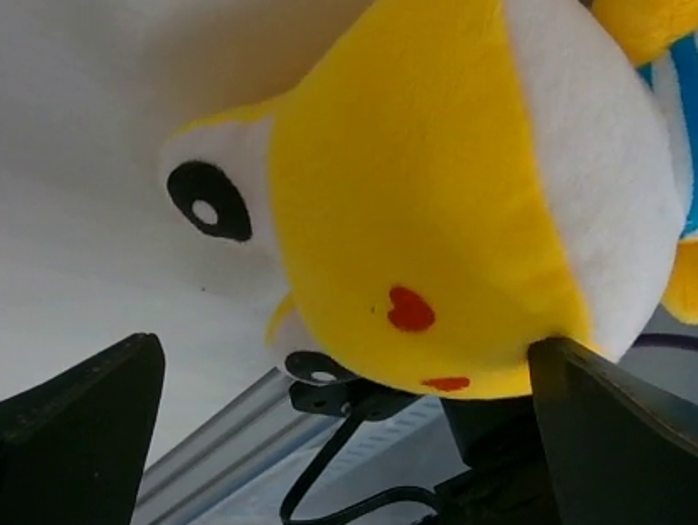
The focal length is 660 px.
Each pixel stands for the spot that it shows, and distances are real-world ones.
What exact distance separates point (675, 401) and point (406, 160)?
6.2 centimetres

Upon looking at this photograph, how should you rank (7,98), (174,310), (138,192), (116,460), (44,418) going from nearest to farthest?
(44,418) < (116,460) < (7,98) < (138,192) < (174,310)

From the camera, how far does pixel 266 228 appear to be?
0.485 feet

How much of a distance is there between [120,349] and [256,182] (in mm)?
45

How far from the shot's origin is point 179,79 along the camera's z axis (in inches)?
6.53

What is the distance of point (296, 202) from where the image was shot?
0.14 m

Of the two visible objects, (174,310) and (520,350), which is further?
(174,310)

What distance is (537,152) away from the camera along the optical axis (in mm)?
123

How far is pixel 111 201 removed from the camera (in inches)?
7.59

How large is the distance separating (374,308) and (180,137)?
0.06 metres

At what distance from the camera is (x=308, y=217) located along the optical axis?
13.8cm

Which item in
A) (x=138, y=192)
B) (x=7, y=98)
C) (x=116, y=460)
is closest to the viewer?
(x=116, y=460)

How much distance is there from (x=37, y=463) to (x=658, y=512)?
0.278ft

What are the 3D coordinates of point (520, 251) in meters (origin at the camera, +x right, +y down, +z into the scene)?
(0.033, -0.002, 0.127)

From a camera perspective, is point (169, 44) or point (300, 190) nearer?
point (300, 190)

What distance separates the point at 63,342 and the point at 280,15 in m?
0.15

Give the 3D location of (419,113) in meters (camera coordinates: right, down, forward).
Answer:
(0.013, -0.028, 0.125)

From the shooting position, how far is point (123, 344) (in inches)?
5.28

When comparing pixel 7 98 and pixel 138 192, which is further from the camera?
pixel 138 192

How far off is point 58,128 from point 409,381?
0.359 ft

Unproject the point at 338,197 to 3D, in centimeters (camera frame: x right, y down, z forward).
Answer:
(-0.2, -1.3, 13.4)

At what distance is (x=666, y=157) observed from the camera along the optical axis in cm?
13.7

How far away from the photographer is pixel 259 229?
0.15 m
